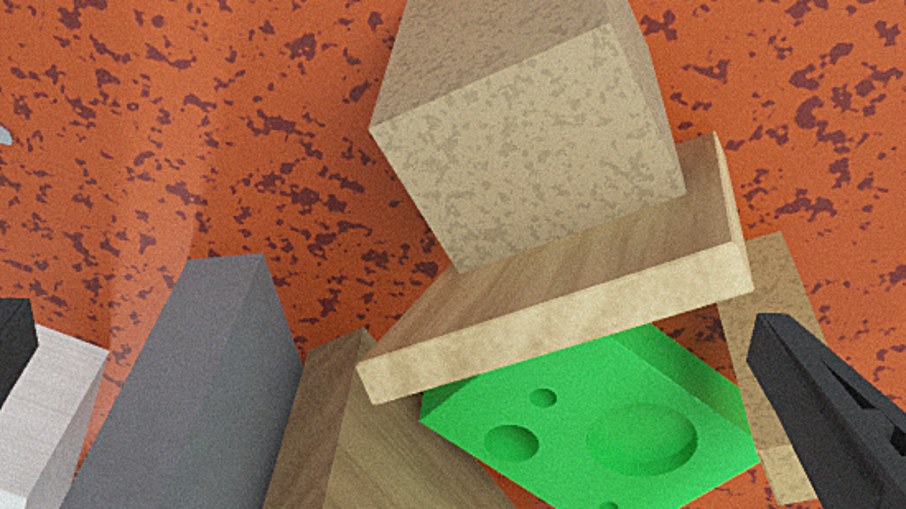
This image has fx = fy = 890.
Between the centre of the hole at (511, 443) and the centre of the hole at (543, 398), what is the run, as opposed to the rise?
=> 2.7 cm
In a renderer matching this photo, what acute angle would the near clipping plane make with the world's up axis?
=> 53°
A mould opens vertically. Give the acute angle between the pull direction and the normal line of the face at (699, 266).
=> 25°
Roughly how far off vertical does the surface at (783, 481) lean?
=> 89°
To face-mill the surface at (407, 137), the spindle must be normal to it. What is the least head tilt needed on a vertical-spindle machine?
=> 0°
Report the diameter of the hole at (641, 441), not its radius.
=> 3.9 cm
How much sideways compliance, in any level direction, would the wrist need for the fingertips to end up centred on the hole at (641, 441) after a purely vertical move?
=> 19.0 cm
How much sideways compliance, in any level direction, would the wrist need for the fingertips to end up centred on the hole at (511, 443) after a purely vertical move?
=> 18.5 cm
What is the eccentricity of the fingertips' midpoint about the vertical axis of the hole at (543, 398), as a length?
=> 16.2 cm
